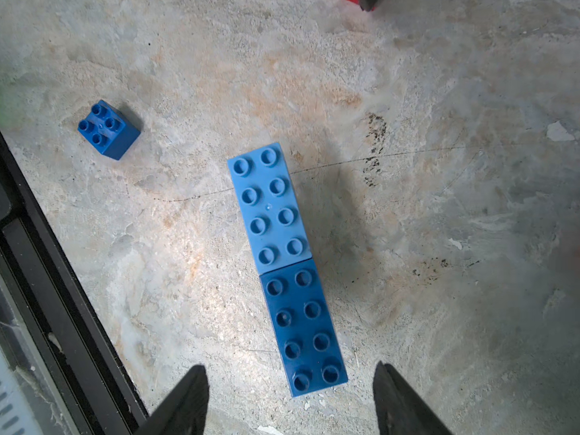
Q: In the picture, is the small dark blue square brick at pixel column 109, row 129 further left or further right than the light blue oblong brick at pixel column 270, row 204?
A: left
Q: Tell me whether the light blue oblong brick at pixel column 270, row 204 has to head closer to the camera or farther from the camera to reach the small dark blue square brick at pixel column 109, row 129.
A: farther
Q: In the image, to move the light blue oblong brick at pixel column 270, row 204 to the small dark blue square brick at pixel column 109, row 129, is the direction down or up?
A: up
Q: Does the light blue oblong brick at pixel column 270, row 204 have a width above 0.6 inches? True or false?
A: true
